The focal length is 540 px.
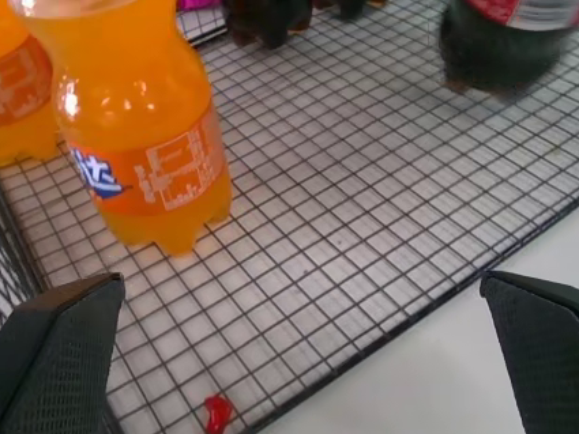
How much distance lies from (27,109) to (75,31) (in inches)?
4.83

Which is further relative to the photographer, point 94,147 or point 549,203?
point 549,203

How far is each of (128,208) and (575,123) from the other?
22.7 cm

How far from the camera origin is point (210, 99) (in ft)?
0.704

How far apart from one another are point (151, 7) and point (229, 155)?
12.5 centimetres

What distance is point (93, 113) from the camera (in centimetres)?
19.1

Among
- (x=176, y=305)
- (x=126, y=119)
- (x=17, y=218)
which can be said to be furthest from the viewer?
(x=17, y=218)

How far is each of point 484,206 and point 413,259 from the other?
4.6 cm

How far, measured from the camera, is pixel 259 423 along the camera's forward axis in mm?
189

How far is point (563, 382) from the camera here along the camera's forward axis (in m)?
0.080

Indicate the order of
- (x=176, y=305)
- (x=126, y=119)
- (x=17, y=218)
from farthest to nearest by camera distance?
(x=17, y=218), (x=176, y=305), (x=126, y=119)

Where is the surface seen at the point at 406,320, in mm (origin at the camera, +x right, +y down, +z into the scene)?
(45, 41, 212)

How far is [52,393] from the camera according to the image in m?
0.069

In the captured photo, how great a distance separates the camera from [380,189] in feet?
0.869

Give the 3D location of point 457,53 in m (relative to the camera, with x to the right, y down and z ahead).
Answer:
(0.087, -0.085, 0.288)

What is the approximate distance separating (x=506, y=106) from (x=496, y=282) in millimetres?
224

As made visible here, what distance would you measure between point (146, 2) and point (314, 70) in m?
0.181

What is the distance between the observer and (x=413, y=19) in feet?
1.222

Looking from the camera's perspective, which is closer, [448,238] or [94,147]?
[94,147]

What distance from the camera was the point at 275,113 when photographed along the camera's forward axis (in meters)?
0.316

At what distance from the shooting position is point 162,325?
224mm

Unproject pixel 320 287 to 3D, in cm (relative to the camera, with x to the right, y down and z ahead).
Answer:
(1.3, 3.0, 22.9)
